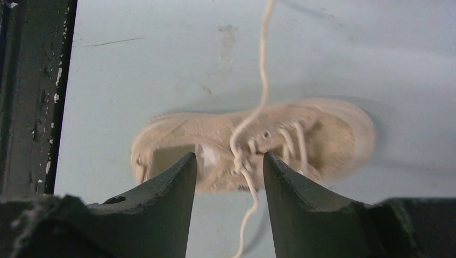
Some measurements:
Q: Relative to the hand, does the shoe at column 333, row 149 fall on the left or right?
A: right
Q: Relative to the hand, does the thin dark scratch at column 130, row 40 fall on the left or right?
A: left
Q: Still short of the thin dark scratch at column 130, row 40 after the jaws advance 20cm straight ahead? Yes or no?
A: No.
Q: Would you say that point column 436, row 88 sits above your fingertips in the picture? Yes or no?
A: Yes.
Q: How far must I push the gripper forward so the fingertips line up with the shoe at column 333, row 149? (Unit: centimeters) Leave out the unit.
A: 5.2
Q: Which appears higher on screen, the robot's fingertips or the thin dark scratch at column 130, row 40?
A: The thin dark scratch at column 130, row 40.
